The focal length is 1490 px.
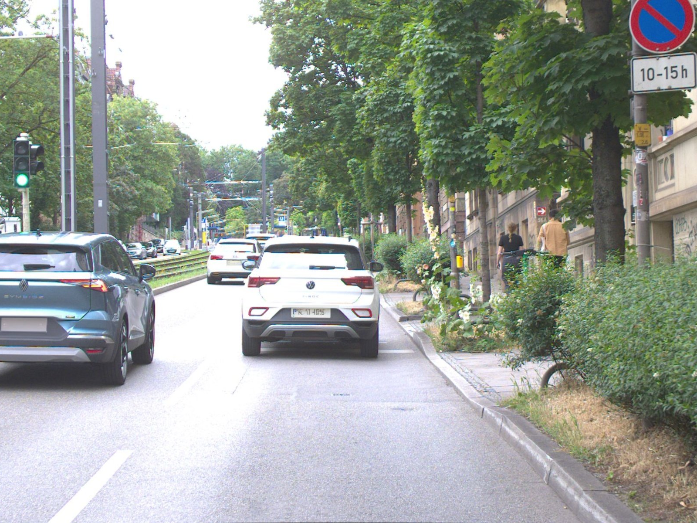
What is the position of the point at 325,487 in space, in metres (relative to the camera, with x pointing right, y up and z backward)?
(-0.14, -1.38, -9.17)

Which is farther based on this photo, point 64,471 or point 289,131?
point 289,131

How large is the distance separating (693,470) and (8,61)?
70.7 metres

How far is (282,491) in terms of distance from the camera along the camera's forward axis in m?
9.08

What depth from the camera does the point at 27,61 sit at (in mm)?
69860

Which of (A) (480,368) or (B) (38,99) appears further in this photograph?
(B) (38,99)

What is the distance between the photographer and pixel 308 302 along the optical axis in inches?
715

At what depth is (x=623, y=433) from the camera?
9.93 metres

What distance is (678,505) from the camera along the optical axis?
24.7ft

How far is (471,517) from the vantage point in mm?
8346

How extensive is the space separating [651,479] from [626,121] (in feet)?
10.9

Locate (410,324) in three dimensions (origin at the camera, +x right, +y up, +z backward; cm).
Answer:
(108, -110, -2615)

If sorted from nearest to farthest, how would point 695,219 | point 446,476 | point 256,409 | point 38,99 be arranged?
point 446,476, point 256,409, point 695,219, point 38,99

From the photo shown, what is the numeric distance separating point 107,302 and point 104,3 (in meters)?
22.4

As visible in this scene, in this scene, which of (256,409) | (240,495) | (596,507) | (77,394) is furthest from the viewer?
(77,394)

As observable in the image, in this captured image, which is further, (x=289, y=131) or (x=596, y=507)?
(x=289, y=131)

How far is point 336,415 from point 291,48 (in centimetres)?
3228

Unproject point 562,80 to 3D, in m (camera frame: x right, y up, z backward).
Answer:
(1.60, 1.34, -11.14)

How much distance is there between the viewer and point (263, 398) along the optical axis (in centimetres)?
1452

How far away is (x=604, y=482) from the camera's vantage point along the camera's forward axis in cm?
848

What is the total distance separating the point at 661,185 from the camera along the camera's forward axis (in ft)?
75.7

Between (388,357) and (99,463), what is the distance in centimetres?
877

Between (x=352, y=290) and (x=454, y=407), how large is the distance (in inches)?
179
